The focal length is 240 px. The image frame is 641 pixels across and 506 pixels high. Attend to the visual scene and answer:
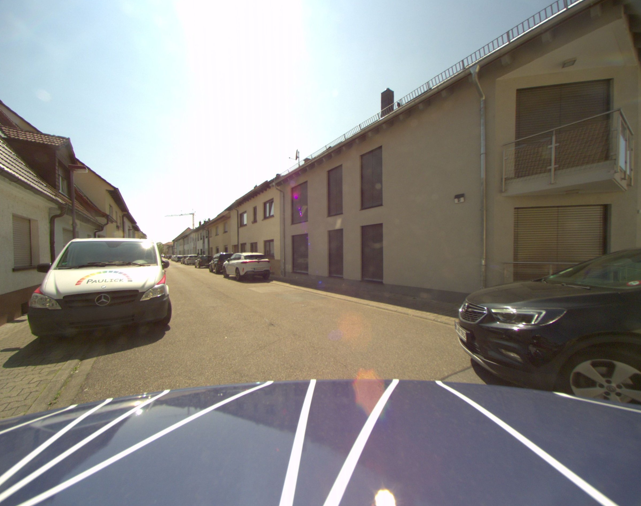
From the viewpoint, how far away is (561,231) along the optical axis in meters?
5.98

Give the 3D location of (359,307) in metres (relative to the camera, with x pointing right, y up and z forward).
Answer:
(1.13, -1.62, 7.26)

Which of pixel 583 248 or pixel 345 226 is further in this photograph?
pixel 345 226

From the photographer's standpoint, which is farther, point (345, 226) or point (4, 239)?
point (345, 226)

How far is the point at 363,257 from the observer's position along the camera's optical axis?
9926mm

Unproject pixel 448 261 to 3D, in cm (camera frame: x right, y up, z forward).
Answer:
(362, -26, 705)

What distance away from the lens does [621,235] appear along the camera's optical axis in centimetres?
576

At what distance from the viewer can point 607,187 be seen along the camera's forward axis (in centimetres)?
475

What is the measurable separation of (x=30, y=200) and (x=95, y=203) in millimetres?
12655

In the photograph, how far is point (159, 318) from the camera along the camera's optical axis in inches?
179

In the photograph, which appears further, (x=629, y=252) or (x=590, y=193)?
(x=629, y=252)

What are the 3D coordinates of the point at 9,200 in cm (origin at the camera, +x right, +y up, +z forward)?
(-729, 121, 551)

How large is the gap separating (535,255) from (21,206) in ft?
42.5

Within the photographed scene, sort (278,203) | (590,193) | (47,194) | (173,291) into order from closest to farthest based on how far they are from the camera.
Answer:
(590,193) → (47,194) → (173,291) → (278,203)

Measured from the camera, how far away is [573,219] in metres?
5.97

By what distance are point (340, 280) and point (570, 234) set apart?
24.0ft

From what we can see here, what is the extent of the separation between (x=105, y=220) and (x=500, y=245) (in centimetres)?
1810

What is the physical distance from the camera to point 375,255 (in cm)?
940

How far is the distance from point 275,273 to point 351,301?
9452 millimetres

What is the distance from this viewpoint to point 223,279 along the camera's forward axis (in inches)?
605

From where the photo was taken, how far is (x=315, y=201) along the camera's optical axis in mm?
12465

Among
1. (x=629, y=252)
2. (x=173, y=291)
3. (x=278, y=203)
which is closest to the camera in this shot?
(x=629, y=252)

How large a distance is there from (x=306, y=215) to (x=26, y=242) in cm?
1025
